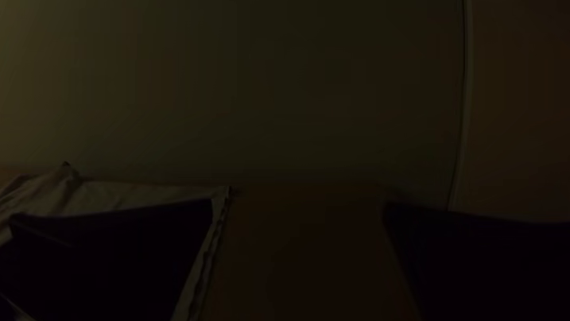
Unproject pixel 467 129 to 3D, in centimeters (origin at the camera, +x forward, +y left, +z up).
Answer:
(60.8, -48.6, 7.5)

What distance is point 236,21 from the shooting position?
500 millimetres

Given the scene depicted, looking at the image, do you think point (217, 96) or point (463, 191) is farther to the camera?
point (463, 191)

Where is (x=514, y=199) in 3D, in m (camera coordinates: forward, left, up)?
(0.526, -0.599, -0.118)

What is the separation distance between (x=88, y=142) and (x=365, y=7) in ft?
2.369

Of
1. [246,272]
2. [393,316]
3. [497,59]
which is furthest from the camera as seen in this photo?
[497,59]

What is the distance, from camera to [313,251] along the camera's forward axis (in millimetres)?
341

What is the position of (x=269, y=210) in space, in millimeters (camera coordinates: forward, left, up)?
(455, 26, -84)

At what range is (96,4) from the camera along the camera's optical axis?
0.449 metres

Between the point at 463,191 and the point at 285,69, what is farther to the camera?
the point at 463,191

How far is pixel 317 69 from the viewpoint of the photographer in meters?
0.543

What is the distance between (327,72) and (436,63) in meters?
0.282

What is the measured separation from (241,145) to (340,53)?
28.7cm

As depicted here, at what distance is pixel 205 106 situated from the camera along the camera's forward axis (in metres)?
0.547

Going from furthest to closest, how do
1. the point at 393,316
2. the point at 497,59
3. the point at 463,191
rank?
the point at 463,191, the point at 497,59, the point at 393,316

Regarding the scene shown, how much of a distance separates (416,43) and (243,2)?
0.400 meters

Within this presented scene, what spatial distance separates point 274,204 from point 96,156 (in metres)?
0.458

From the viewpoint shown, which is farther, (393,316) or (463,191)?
(463,191)

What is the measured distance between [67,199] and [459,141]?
0.935m

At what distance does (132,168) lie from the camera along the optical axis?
0.572m

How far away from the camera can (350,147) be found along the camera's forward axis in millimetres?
599

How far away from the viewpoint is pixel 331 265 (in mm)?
310

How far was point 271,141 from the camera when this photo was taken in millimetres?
580
